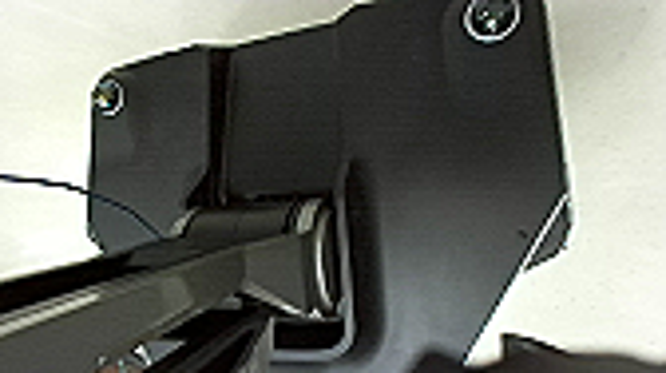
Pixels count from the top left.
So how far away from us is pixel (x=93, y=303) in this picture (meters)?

0.166 m

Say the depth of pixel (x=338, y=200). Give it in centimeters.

37.4 cm

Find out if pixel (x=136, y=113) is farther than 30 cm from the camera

Yes

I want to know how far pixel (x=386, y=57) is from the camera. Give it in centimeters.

41.4 cm

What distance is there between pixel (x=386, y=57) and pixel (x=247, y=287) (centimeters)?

29.5 cm

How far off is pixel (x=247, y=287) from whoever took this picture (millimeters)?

275 mm

